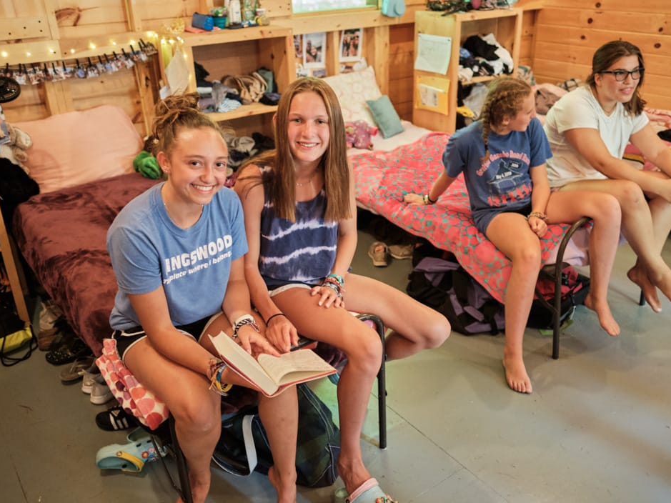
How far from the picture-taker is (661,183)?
2.54m

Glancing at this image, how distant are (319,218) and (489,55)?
286cm

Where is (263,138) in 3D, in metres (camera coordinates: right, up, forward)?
(-0.43, 0.67, 3.77)

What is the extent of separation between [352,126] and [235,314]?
2.32 m

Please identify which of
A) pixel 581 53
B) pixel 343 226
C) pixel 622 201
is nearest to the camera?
pixel 343 226

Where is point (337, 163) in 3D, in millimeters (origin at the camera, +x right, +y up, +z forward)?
(7, 269, 1929)

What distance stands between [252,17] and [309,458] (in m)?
2.46

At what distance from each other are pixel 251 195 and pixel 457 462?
3.52 feet

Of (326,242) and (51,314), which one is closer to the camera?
(326,242)

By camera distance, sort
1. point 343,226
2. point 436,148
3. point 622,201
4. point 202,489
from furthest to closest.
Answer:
1. point 436,148
2. point 622,201
3. point 343,226
4. point 202,489

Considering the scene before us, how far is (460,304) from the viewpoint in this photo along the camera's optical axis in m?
2.73

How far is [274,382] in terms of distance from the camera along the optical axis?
148 centimetres

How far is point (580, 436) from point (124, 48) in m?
2.77

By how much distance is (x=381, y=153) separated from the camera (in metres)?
3.77

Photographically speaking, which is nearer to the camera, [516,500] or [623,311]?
[516,500]

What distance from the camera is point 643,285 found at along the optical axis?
105 inches

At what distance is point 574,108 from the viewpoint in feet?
8.36

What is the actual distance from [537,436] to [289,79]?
2.37 metres

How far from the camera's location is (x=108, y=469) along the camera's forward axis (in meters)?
2.04

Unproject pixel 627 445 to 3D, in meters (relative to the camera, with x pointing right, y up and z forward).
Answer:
(0.97, -0.64, 2.06)

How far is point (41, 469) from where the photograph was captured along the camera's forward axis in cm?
206

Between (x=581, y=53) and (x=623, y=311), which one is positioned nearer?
(x=623, y=311)

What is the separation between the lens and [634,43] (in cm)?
415
